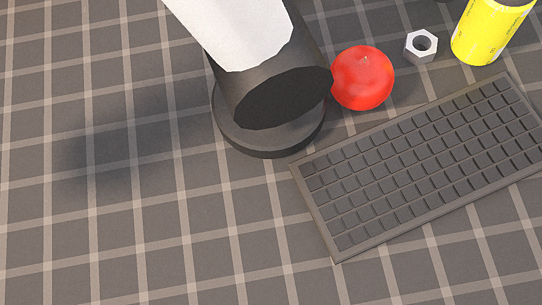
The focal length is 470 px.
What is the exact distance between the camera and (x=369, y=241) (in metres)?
0.525

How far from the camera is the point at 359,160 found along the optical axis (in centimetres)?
55.8

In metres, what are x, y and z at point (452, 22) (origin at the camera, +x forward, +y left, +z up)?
(0.639, -0.246, 0.177)

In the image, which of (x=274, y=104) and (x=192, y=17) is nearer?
(x=192, y=17)

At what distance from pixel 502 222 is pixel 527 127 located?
119 mm

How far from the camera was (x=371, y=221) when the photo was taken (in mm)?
533

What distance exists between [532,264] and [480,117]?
0.584ft

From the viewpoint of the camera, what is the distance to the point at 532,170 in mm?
542

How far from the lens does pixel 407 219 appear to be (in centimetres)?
52.8

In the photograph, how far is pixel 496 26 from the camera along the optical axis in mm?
531

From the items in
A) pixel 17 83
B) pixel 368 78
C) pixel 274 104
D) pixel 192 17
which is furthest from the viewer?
pixel 17 83

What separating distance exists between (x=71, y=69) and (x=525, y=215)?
60.8 cm

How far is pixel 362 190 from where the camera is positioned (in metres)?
0.547

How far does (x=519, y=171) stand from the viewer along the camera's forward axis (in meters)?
0.543

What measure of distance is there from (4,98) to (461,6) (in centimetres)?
63.8

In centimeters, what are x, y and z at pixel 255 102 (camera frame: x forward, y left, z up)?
(45.2, 1.5, 4.8)

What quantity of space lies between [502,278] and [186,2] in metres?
0.438

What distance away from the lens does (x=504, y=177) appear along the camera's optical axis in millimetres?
540

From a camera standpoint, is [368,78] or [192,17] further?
[368,78]

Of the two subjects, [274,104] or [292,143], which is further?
[292,143]

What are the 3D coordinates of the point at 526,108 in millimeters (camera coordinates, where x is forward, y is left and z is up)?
(568, -309, 54)

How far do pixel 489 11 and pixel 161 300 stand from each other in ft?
1.593

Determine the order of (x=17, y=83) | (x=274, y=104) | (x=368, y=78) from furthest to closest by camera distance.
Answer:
(x=17, y=83) → (x=368, y=78) → (x=274, y=104)
